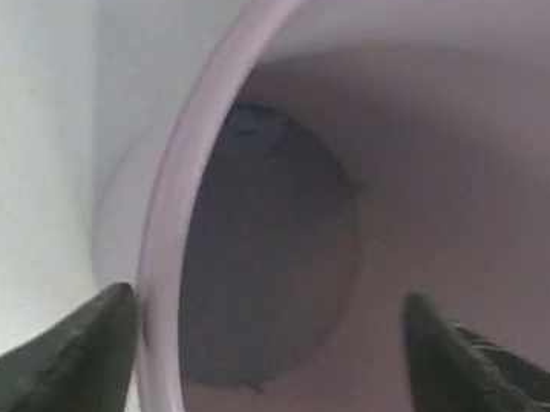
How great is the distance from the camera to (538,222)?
12.71 inches

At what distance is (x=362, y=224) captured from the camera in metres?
0.461

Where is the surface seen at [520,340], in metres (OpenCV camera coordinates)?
(0.121, 0.067, 0.321)

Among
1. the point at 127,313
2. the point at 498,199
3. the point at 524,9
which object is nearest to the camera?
the point at 127,313

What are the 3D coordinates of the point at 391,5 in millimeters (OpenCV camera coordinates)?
(43, -74, 244)

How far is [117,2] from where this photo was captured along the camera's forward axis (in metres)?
0.409

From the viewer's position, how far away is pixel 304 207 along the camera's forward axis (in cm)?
45.7

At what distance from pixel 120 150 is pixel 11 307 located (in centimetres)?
11.3

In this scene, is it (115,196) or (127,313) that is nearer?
(127,313)

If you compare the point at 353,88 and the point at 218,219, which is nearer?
the point at 353,88

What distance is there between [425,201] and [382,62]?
113 millimetres

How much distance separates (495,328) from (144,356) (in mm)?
234

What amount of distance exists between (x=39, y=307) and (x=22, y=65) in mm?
143

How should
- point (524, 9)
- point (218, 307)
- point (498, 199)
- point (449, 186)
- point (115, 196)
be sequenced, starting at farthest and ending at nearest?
point (218, 307), point (115, 196), point (449, 186), point (498, 199), point (524, 9)

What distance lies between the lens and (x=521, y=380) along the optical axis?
0.093 meters

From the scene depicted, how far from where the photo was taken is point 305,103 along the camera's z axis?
0.400m

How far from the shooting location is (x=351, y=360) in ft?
1.389

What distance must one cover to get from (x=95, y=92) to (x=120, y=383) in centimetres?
30.3

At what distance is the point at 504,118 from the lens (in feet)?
1.028

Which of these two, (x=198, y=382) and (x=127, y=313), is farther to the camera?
(x=198, y=382)

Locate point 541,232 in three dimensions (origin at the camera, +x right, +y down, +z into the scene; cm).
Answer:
(13.1, 1.3, 32.1)

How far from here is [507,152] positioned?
1.065 ft

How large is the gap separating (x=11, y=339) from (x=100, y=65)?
173mm
